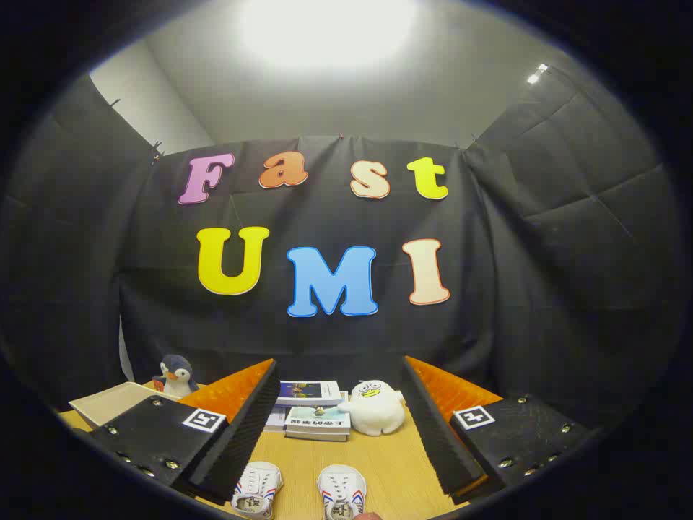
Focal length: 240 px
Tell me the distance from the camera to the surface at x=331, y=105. 194.1 cm
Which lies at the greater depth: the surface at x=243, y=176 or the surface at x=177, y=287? the surface at x=243, y=176
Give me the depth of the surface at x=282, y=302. 92.8 cm
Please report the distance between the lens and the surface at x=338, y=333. 91.5 cm
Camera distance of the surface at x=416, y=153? 111.5 cm
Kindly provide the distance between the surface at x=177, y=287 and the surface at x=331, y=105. 231.2 cm
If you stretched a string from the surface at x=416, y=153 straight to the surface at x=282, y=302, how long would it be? 107.9 cm
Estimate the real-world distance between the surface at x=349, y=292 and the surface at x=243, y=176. 82.9 cm
